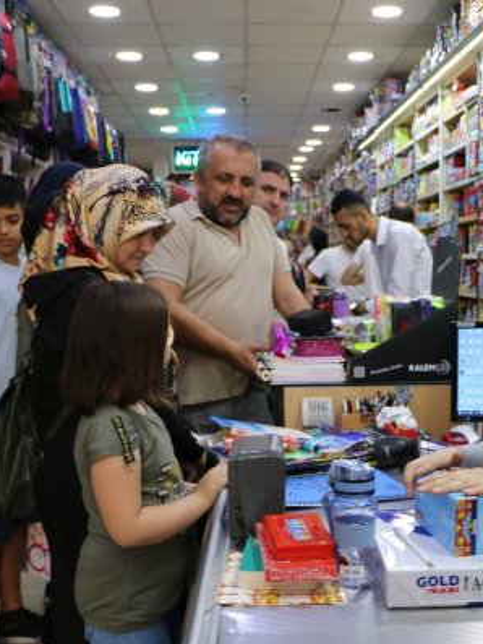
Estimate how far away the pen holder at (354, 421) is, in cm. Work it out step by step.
Opposite edges: (339, 421), (375, 422)
True span ~ 10.7 cm
Span in pixels = sqrt((375 - 339)**2 + (422 - 421)**2) = 36 px
Focal length ~ 790 px
Distance from the camera = focal length * true span / span in pixels = 790 * 10.7 / 36 = 234.8 cm
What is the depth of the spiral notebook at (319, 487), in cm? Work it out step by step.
Opposite edges: (285, 494), (403, 486)
True span ~ 26.7 cm
Span in pixels = sqrt((403 - 285)**2 + (494 - 486)**2) = 118 px
Distance from the camera = focal length * true span / span in pixels = 790 * 26.7 / 118 = 178.8 cm
